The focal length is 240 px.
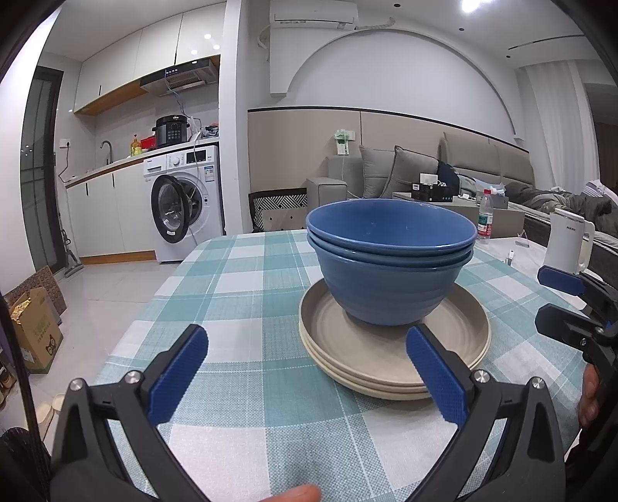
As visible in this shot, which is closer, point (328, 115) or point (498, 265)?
point (498, 265)

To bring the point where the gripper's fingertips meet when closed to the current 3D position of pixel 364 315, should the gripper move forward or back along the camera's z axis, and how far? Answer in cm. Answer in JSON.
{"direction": "forward", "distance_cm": 7.0}

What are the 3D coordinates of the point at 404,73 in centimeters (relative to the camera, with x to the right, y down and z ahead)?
(102.7, -192.9, 179.0)

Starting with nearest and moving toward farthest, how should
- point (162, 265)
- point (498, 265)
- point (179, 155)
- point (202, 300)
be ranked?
point (202, 300) < point (498, 265) < point (179, 155) < point (162, 265)

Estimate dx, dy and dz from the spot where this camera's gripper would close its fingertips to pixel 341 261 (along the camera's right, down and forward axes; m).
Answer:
(0.025, -0.031, 0.042)

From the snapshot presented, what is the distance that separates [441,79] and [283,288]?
9.765 feet

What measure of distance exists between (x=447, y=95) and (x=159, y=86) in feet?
9.860

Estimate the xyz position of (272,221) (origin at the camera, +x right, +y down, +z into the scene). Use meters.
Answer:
(-0.325, -0.333, 2.208)

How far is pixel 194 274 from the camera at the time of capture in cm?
40.6

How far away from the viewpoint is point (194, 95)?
1723 millimetres

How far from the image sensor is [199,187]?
149.0 centimetres

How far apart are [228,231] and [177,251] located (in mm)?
445

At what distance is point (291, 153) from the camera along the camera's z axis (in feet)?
6.590

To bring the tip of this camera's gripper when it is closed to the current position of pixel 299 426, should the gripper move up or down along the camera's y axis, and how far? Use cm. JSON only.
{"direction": "down", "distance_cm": 9.2}

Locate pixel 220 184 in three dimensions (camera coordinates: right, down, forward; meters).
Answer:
(-0.624, -0.517, 1.569)

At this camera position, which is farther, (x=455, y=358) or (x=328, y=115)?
(x=328, y=115)

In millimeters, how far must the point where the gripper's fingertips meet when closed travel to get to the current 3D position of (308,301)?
116

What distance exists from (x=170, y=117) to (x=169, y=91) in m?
0.678

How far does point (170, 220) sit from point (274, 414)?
169.5 centimetres

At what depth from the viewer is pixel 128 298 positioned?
1.172 m

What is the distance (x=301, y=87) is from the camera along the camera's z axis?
5.978 ft

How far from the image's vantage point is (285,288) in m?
0.352

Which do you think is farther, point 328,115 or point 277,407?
point 328,115

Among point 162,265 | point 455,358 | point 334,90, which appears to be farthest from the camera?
point 334,90

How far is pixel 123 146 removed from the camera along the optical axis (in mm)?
1764

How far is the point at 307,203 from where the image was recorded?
2.173 metres

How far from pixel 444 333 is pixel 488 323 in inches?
1.95
